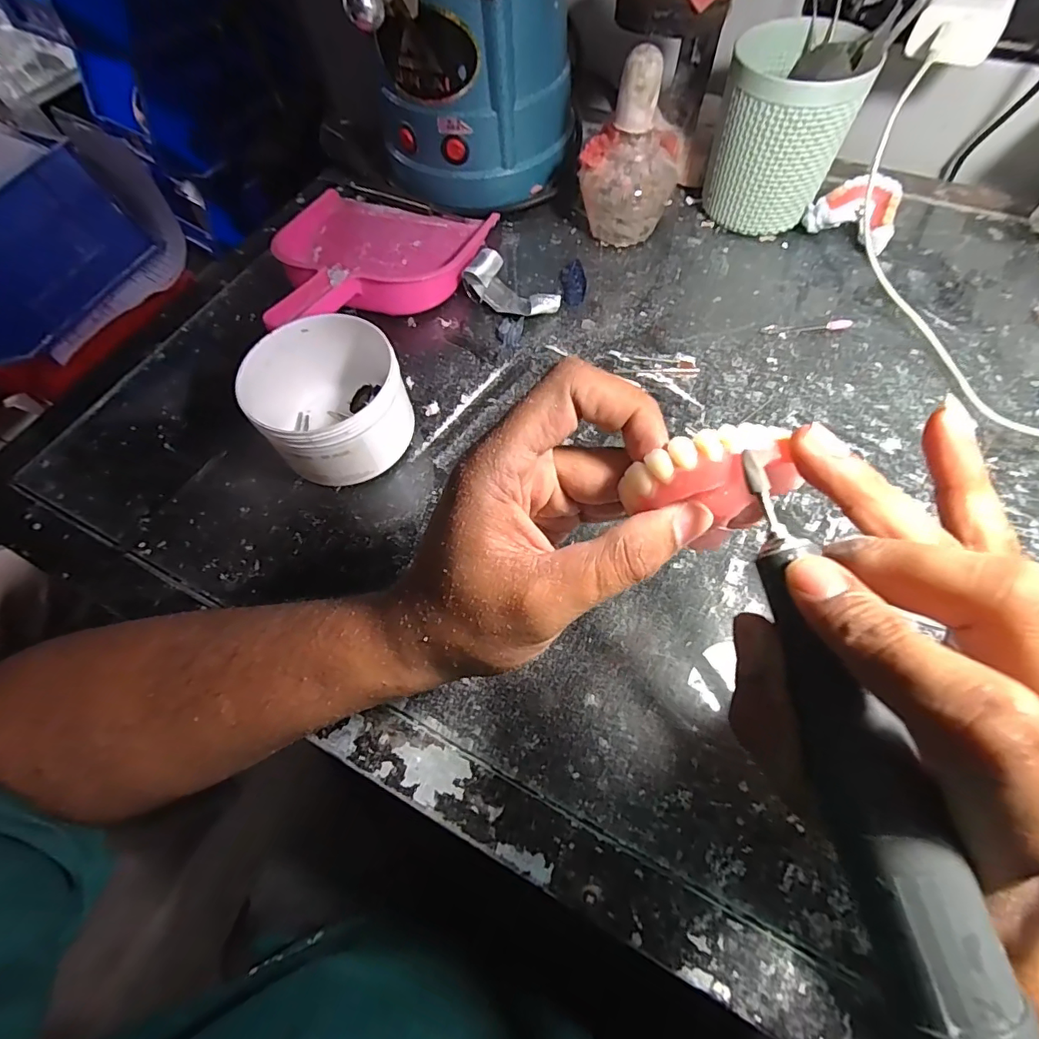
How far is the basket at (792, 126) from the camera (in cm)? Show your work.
Edge pixels: (810, 17), (708, 216)
Real size ≈ 17.0 cm
Size in pixels = √((810 - 708)² + (216 - 17)²) = 224 px
Focal length ≈ 510 px
Distance = focal length × real size / size in pixels = 510 × 17.0 / 224 = 38.7 cm
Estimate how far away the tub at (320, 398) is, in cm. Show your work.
Edge pixels: (236, 400), (410, 400)
Real size ≈ 11.0 cm
Size in pixels = 410 - 236 = 174 px
Distance = focal length × real size / size in pixels = 510 × 11.0 / 174 = 32.2 cm
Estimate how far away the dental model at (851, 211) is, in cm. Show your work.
Edge pixels: (809, 204), (894, 232)
Real size ≈ 7.1 cm
Size in pixels = √((894 - 809)² + (232 - 204)²) = 89 px
Distance = focal length × real size / size in pixels = 510 × 7.1 / 89 = 40.7 cm
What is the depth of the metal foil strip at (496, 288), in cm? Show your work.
Edge pixels: (476, 255), (556, 312)
Real size ≈ 7.5 cm
Size in pixels = √((556 - 476)² + (312 - 255)²) = 98 px
Distance = focal length × real size / size in pixels = 510 × 7.5 / 98 = 39.0 cm
